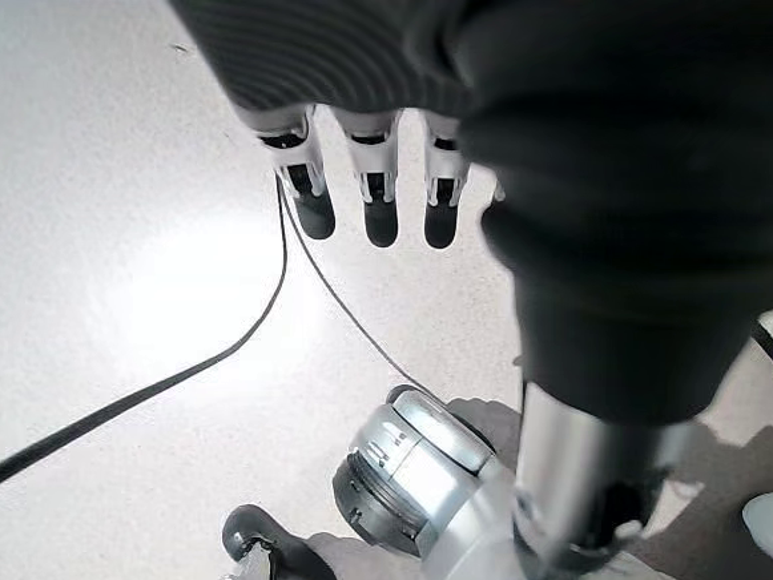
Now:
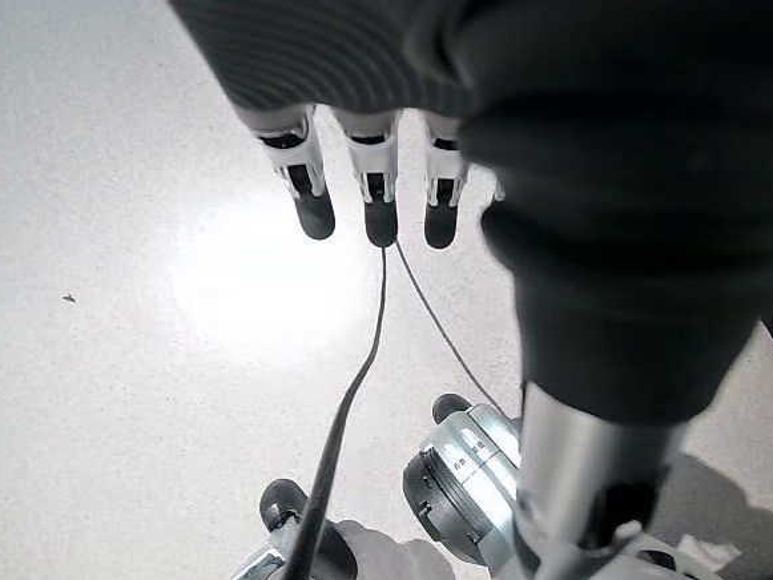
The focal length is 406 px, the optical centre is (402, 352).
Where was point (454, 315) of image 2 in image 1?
[391, 305]
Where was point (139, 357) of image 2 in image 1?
[62, 408]
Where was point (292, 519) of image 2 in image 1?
[257, 545]
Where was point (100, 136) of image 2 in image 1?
out of view
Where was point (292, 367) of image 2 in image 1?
[231, 389]
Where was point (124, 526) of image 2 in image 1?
out of view
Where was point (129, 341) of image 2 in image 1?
[48, 393]
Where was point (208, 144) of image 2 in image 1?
[97, 169]
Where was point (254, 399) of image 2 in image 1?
[197, 429]
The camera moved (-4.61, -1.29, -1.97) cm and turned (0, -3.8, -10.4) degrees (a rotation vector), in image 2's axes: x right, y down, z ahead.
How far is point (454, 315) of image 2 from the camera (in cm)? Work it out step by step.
Match in image 1: (391, 305)
Lens distortion: small
Without the rotation = (391, 305) rotated by (0, 3.8, 10.4) degrees = (426, 306)
Shift in x = 426 - 454 = -28 px
Pixels from centre = 426 - 402 = 24 px
Depth = (focal length · move right - pixels from centre · move ahead) / shift = (406 · (-4.61) - 24 · (-1.97)) / (-28) = (-1871.66 - (-47.28)) / (-28) = -1824.38 / (-28) = 65.2 cm
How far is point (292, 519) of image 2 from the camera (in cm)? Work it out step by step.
Match in image 1: (257, 545)
Lens distortion: small
Without the rotation = (257, 545) rotated by (0, 3.8, 10.4) degrees = (255, 514)
Shift in x = 255 - 292 = -37 px
Pixels from centre = 255 - 402 = -147 px
Depth = (focal length · move right - pixels from centre · move ahead) / shift = (406 · (-4.61) - (-147) · (-1.97)) / (-37) = (-1871.66 - 289.59) / (-37) = -2161.25 / (-37) = 58.4 cm
